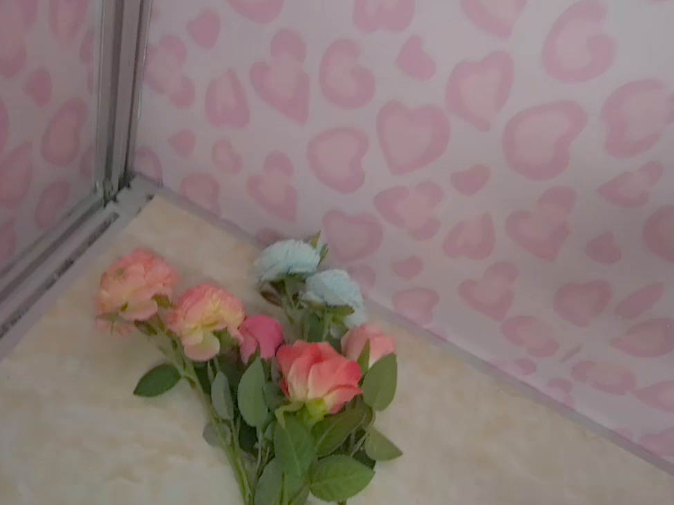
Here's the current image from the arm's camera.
Prompt: How far is pixel 145,458 located from pixel 182,428? I need it in centimetres.
Response: 3.8 cm

Prompt: Estimate the distance from the camera to pixel 280,407. I need it in centimetres.
Response: 38.3 cm

Prompt: Calculate the distance from pixel 280,407 to pixel 532,69. I need it in centimetres.
Response: 34.9 cm

Prompt: Let me check the distance from pixel 206,361 to pixel 488,302. I need it in centimetres.
Response: 34.6 cm

Prompt: Estimate how far from the lens pixel 488,302 is. I need it in centimetres.
Response: 57.2 cm

Prompt: Find the distance between pixel 118,163 and the camera. I need it in centimetres.
Response: 55.4 cm

Prompt: Is pixel 145,458 at less than 60 cm from the camera?
Response: yes

